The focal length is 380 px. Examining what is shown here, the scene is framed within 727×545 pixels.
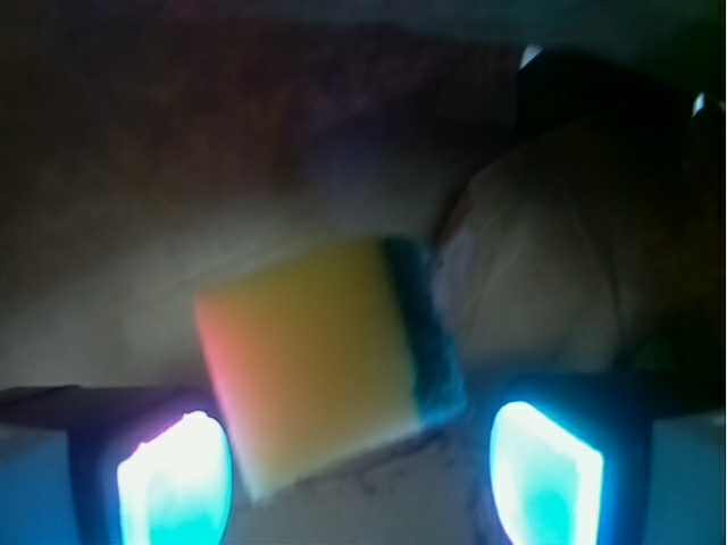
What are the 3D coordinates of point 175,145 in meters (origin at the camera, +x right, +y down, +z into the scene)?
(-0.038, -0.029, 0.082)

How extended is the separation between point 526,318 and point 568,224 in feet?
0.078

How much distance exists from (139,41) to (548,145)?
0.314 feet

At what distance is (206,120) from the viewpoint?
3.22 inches

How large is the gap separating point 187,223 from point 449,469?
83 mm

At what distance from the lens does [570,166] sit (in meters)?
0.083

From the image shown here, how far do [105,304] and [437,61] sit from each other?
0.304 feet

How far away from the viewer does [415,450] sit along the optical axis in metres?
0.086

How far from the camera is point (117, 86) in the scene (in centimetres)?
8.0

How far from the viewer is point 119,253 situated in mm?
82

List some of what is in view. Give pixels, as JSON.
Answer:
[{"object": "blocky yellow-foam green sponge", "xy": [324, 362]}]

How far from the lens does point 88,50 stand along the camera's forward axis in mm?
78

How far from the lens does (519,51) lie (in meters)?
0.080

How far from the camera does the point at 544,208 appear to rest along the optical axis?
84mm

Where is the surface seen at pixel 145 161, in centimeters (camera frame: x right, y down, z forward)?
(-4.5, -2.6, 8.2)
